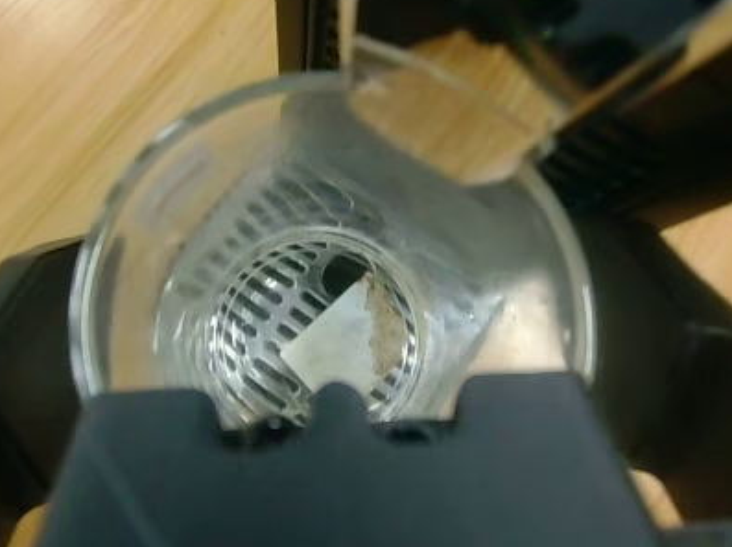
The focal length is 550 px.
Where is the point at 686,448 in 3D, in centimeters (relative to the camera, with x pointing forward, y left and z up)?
(8.3, -4.6, -2.5)

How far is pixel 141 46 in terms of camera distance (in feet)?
0.621

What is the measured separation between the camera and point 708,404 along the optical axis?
0.079 m

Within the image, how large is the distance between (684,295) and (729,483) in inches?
1.01

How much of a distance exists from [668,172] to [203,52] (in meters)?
0.162

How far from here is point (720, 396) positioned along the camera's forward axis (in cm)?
7.7

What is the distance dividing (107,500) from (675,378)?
74mm

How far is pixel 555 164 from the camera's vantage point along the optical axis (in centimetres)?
9.8

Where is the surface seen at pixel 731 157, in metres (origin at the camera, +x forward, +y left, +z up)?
(0.076, -0.048, 0.015)

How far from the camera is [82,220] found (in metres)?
0.175

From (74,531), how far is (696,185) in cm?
9.1

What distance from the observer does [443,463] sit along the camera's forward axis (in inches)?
1.99

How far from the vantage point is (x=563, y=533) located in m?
0.046

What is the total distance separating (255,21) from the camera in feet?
0.649

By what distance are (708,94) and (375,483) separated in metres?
0.061

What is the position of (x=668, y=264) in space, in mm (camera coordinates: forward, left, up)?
(87, -46, 1)

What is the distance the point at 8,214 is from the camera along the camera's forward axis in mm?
172

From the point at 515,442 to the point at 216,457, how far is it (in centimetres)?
2.8
